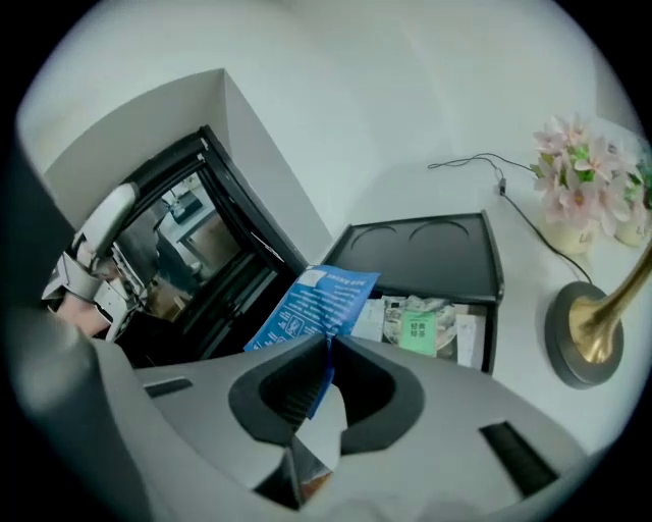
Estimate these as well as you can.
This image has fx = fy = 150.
How far is the green-labelled packet at (x=414, y=327) from the black tray at (x=429, y=251)? Round it. 10 centimeters
whats closer to the camera the point at (x=241, y=148) or the black tray at (x=429, y=251) The black tray at (x=429, y=251)
Quick one: the green-labelled packet at (x=414, y=327) nearer the lens than the point at (x=255, y=151)? Yes
What depth does the camera see the point at (x=349, y=257) at? Round it. 25 centimeters
Can you see whether the point at (x=193, y=197) or the point at (x=283, y=121) is farther from the camera? The point at (x=193, y=197)
Which has the lower depth value, the point at (x=393, y=223) or the point at (x=471, y=253)? The point at (x=471, y=253)
